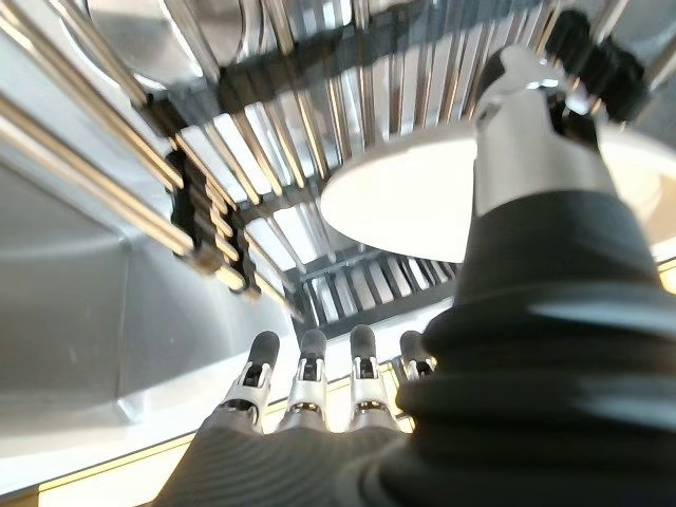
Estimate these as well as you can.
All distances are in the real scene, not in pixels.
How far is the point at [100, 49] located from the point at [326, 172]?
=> 0.121 m
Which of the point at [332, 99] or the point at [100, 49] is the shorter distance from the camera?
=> the point at [100, 49]
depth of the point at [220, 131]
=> 0.162 m
